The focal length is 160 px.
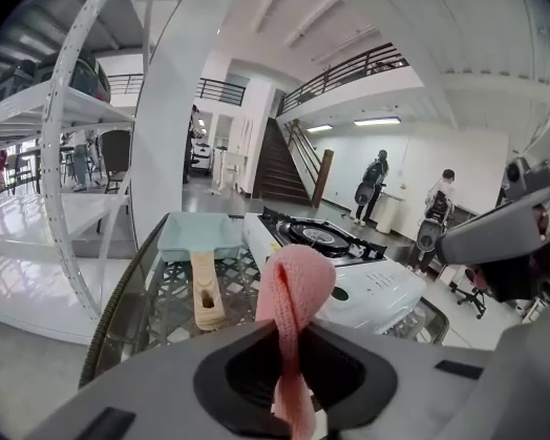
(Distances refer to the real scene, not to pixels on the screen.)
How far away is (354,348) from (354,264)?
0.210 metres

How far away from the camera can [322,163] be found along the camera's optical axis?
10.593 feet

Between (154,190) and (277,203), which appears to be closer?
(154,190)

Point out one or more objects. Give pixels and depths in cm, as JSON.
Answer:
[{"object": "teal pan", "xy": [199, 236], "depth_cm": 41.0}, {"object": "pink cloth", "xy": [296, 279], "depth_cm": 8.8}]

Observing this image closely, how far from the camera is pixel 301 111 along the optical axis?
13.615ft

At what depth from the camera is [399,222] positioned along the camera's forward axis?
8.822ft

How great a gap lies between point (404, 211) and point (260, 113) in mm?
3352

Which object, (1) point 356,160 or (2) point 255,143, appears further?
(1) point 356,160

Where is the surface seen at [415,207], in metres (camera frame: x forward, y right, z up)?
(2.419, 2.710, 0.327)

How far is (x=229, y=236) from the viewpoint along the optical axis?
0.375 m

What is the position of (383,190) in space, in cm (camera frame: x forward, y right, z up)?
(300.8, 236.1, 70.7)

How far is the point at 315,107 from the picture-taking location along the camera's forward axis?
3.635 meters

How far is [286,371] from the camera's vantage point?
0.075 m

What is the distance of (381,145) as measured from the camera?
3070mm

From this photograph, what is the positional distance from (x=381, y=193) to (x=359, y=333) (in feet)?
11.672

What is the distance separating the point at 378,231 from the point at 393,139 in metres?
2.161

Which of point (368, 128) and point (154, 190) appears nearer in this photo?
point (154, 190)

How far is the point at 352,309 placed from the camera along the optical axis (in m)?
0.137
